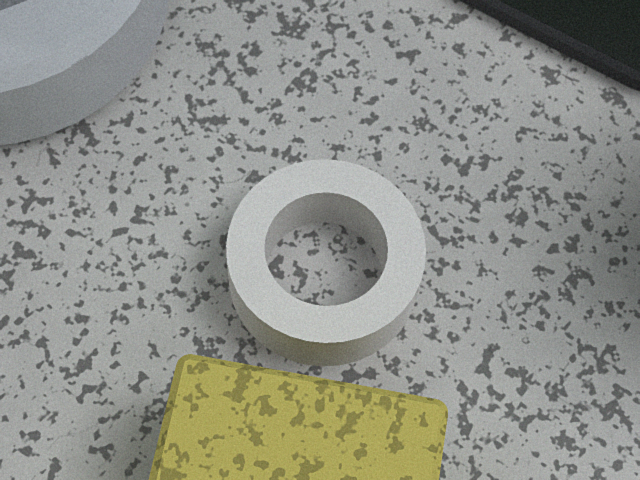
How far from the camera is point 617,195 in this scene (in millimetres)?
346

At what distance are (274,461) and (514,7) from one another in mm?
163

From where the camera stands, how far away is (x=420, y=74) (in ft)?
1.182

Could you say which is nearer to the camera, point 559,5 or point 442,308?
point 442,308

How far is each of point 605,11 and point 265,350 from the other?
0.143 meters

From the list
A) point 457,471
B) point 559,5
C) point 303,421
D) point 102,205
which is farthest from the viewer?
point 559,5

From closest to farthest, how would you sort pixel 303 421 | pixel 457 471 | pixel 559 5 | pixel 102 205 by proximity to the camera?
pixel 303 421 < pixel 457 471 < pixel 102 205 < pixel 559 5

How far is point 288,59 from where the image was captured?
0.361 meters

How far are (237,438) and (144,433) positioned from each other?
49 mm

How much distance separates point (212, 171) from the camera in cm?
34.5

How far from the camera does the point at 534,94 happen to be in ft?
1.177

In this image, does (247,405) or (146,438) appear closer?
(247,405)

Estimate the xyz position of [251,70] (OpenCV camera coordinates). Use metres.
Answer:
(-0.020, -0.050, 0.359)

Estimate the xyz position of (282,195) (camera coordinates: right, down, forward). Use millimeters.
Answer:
(-10, -12, 322)

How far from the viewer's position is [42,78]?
1.049 feet

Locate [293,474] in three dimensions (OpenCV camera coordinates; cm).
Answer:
(-0.6, 5.2, 27.1)

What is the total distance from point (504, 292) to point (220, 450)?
100 millimetres

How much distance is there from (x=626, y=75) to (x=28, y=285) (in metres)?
0.180

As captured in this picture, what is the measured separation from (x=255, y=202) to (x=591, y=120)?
105 mm

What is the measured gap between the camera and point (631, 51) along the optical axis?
356mm

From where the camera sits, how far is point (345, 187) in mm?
323

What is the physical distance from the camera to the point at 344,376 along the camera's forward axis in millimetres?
322

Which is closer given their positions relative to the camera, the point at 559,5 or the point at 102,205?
the point at 102,205
